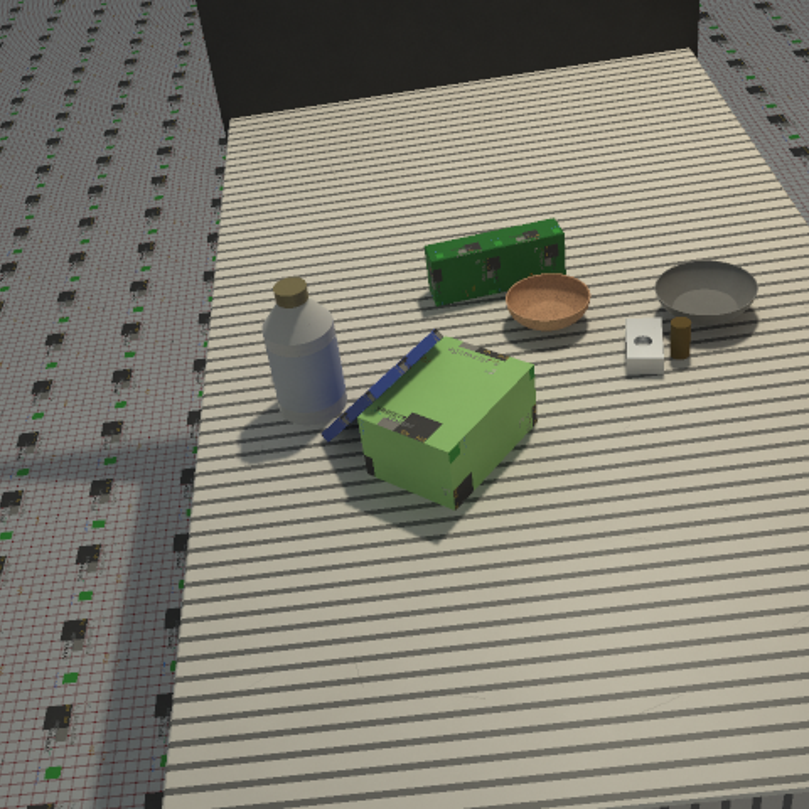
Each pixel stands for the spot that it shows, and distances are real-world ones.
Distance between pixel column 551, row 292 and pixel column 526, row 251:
4.8 cm
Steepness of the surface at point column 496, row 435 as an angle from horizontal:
90 deg
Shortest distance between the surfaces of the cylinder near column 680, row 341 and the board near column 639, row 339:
0.6 cm
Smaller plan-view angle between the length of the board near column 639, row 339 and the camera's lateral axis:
83 deg
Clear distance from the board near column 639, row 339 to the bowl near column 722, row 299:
0.9 cm
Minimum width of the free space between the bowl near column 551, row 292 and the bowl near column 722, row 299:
6.0 cm
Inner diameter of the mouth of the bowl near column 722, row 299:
9.1 cm
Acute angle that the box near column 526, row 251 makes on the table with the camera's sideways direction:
12 deg
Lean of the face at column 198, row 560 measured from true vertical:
90 deg
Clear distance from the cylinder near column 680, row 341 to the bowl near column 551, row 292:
8.5 cm
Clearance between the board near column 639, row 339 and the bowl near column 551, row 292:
3.7 cm
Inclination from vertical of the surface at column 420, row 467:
0 deg
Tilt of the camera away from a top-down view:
51 deg
